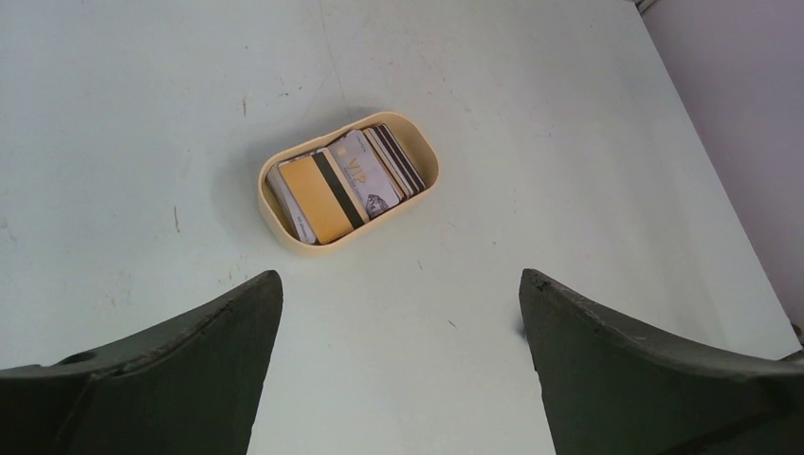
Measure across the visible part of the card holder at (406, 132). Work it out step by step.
True span ≈ 10.6 cm
Opposite edges: (322, 135), (372, 228)
Span in pixels = √((372 − 322)² + (228 − 135)²) = 106 px
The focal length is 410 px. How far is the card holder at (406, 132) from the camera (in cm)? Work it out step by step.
Depth = focal length × true span ÷ span in pixels = 410 × 10.6 ÷ 106 = 41.0 cm
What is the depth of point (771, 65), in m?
0.689
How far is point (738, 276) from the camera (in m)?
0.651
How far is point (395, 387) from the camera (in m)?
0.390
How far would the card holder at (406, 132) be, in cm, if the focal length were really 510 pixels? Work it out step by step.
Depth = focal length × true span ÷ span in pixels = 510 × 10.6 ÷ 106 = 51.0 cm
